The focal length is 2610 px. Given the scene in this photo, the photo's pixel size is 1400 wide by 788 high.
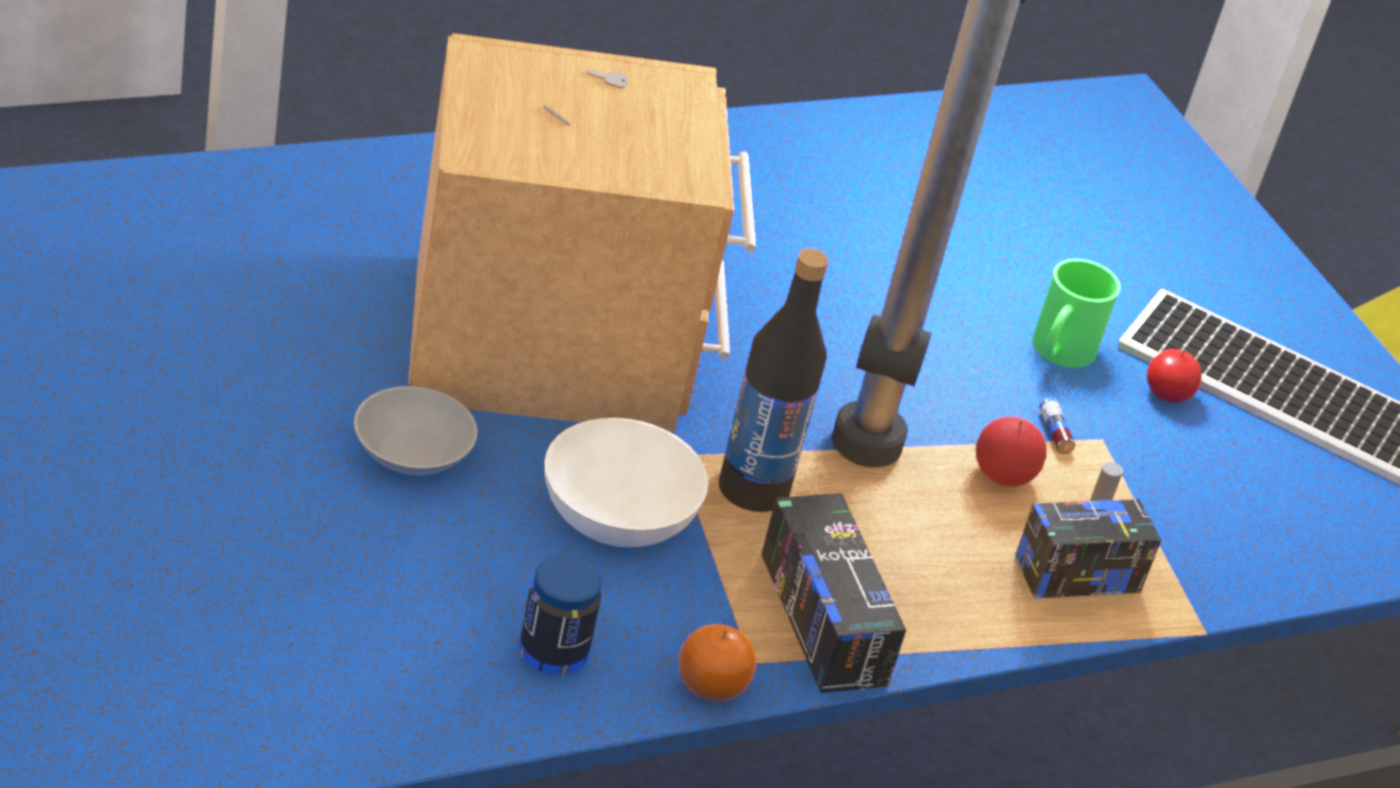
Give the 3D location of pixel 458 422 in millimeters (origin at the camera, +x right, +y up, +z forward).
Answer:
(-247, -29, 2668)

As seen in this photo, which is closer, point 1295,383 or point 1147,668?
point 1295,383

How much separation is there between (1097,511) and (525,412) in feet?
1.964

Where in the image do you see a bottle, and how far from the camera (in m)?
(777,395), 2.579 m

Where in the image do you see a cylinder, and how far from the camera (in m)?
(1107, 482), 2.753 m

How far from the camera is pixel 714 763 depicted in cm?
353.1

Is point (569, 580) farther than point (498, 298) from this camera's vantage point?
No

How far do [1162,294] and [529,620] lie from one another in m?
1.016

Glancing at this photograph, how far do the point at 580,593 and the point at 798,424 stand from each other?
1.103 ft

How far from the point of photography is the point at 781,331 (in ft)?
8.376

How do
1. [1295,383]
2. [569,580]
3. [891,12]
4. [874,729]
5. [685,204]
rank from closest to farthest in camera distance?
1. [569,580]
2. [685,204]
3. [1295,383]
4. [874,729]
5. [891,12]

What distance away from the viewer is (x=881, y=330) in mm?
2676

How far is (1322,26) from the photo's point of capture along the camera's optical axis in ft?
17.720

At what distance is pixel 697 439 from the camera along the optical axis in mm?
2749

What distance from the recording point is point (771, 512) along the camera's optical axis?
2681mm

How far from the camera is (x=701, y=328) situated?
2682 mm

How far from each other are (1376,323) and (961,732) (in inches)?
33.63

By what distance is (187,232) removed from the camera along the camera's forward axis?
9.394ft

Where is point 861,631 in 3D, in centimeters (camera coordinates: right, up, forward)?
(15.2, -22.3, 245.4)
